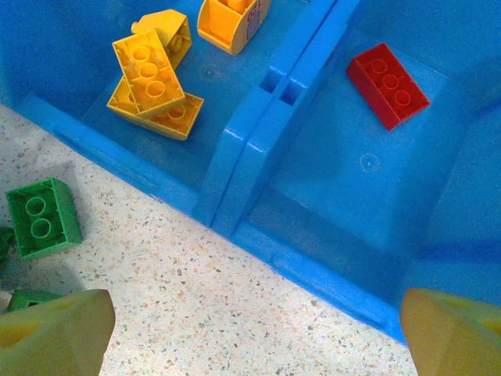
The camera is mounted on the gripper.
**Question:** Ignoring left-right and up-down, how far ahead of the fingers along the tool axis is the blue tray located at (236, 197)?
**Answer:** 67 mm.

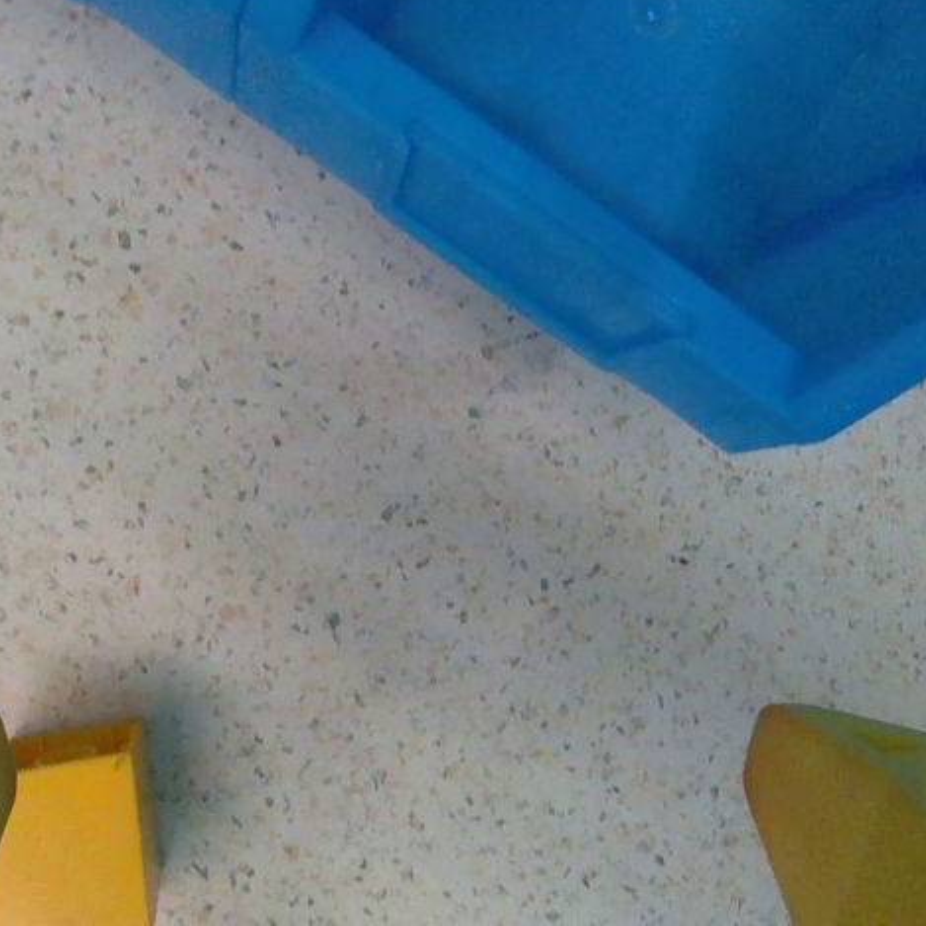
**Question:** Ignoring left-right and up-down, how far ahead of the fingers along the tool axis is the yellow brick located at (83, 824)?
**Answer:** 38 mm.

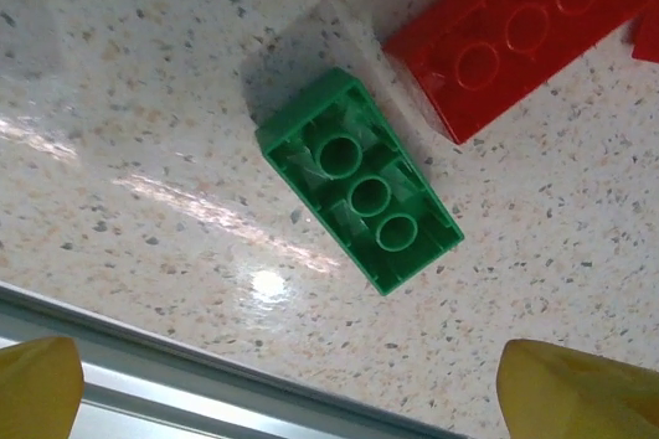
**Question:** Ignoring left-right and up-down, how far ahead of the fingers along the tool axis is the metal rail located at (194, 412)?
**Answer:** 58 mm.

